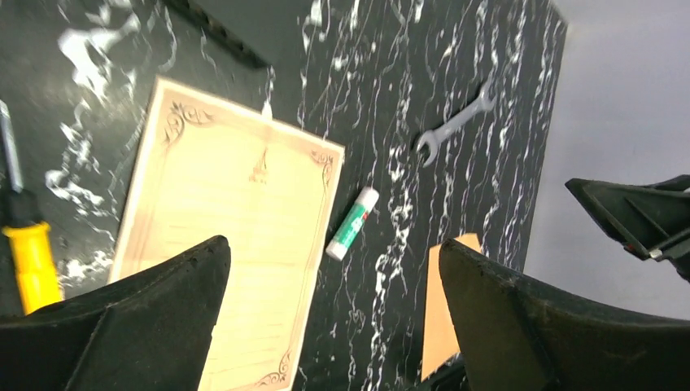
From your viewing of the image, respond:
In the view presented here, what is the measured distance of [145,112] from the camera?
0.771ft

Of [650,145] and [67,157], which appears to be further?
[650,145]

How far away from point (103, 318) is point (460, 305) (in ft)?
0.341

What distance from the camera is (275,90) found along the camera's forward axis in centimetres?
30.0

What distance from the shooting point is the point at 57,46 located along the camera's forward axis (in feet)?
0.654

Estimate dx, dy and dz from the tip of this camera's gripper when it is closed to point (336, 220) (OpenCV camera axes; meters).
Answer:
(0.000, 0.005, 0.224)

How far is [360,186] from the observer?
1.279ft

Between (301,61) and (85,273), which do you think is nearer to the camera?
(85,273)

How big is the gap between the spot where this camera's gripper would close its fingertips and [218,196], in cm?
16.0

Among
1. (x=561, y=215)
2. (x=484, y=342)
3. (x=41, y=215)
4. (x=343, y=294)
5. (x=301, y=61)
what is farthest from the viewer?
(x=561, y=215)

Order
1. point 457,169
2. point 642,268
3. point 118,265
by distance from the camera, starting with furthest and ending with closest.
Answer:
point 642,268 → point 457,169 → point 118,265

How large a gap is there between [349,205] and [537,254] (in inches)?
25.12

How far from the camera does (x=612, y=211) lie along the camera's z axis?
0.344 m

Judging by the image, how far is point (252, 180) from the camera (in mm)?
297

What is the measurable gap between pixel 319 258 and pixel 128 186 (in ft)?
0.620

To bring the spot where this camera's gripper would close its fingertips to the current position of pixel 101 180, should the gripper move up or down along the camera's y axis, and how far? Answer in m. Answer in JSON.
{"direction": "up", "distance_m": 0.030}

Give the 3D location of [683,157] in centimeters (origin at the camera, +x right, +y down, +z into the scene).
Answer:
(64.7, -7.7, 65.2)

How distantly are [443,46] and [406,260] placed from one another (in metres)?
0.288

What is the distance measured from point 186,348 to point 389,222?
1.137 ft

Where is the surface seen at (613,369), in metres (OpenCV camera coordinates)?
(0.044, 0.027, 0.055)

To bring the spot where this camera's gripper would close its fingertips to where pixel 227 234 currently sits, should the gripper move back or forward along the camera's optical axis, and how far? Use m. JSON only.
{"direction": "forward", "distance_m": 0.139}

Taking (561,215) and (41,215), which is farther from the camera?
(561,215)

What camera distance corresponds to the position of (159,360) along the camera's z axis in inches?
3.56

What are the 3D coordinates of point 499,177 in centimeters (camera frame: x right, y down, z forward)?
(29.2, -3.9, 63.7)

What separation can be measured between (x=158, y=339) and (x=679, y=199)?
43.3 cm

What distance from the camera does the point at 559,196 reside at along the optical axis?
0.790 metres

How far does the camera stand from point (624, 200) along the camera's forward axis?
34.0 centimetres
